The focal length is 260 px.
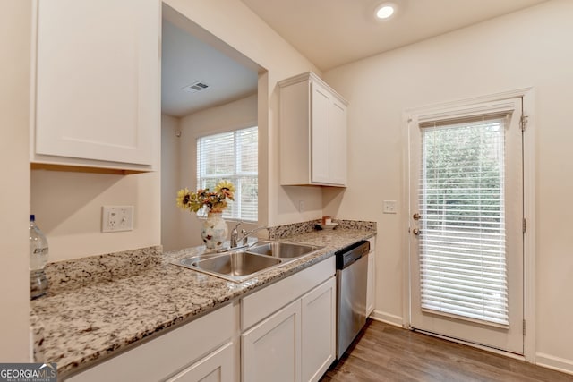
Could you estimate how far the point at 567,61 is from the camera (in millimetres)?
1890

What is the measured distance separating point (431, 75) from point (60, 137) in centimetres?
275

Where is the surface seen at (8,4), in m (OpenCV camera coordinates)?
(-0.52, -0.35, 0.49)

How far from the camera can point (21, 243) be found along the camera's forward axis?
0.51 metres

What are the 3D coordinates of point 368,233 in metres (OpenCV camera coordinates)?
(0.81, 0.42, 2.55)

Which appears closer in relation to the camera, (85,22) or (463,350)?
(85,22)

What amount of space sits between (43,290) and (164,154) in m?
3.68

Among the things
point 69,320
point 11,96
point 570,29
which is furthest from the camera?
point 570,29

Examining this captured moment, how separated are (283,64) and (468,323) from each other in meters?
2.79

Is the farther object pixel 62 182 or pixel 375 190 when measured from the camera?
pixel 375 190

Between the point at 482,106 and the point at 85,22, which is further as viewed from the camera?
the point at 482,106

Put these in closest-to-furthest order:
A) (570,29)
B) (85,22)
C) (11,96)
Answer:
(11,96), (85,22), (570,29)

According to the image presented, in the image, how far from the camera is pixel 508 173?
6.70 feet

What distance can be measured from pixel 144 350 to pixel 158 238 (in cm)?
72

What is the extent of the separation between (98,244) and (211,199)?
0.71 meters

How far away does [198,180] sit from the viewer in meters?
4.23

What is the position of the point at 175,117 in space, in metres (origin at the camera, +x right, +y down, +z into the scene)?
(-1.92, -1.27, 4.44)

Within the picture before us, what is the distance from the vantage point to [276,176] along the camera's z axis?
2301 millimetres

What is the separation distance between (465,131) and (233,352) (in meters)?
2.40

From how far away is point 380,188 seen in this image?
103 inches

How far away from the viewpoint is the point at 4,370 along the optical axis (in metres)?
0.50

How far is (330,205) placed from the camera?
297cm

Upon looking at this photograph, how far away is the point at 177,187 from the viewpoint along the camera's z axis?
4520mm
